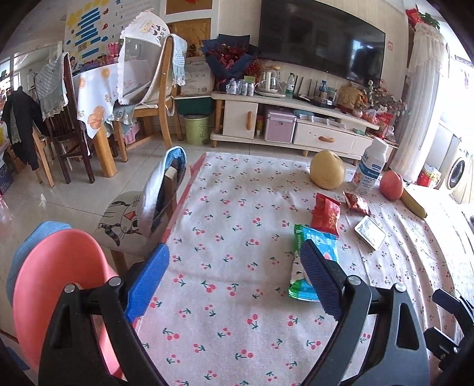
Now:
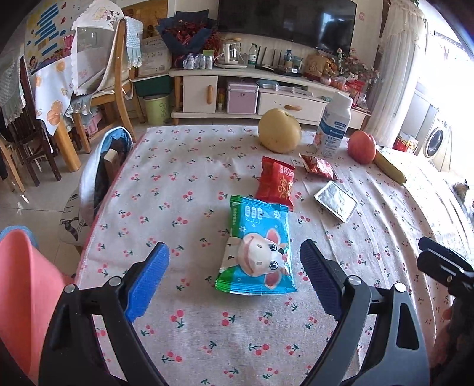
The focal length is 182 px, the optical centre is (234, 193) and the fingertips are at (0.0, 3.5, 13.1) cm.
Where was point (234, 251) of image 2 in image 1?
[301, 267]
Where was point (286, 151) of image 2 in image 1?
[331, 188]
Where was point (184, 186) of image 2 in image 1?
[252, 212]
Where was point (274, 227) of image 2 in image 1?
[327, 251]
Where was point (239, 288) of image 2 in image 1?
[305, 295]
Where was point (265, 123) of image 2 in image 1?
[316, 163]
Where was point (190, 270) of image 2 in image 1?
[264, 282]
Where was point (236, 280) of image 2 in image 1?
[303, 289]
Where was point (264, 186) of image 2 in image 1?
[317, 217]
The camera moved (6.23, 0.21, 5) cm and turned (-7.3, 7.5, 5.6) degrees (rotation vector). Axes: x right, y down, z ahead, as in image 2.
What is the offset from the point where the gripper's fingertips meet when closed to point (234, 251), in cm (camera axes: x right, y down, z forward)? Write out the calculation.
Same point in image 1: (301, 267)
Lens distortion: too large to triangulate
Estimated depth ≈ 16.8 cm
Right of the camera = (x - centre x) × depth / focal length = (234 - 234) × 16.8 / 182 = 0.0 cm
Down from the camera = (y - centre y) × depth / focal length = (251 - 193) × 16.8 / 182 = 5.4 cm
Offset = (right, down, depth) - fingertips = (0.0, 5.4, 16.8) - (0.0, 3.5, 13.1) = (0.0, 1.9, 3.7) cm
Is that point where the fingertips would close? no
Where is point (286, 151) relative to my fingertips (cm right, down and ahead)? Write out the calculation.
Same point in image 1: (331, 188)
Lens distortion: too large to triangulate
Estimated depth ≈ 31.9 cm
Right of the camera ≈ 9.5 cm
Down from the camera ≈ -7.8 cm
Offset = (right, down, depth) - fingertips = (9.5, -7.8, 31.9) - (0.0, 3.5, 13.1) = (9.5, -11.3, 18.8) cm
Is that point where the fingertips would close? no
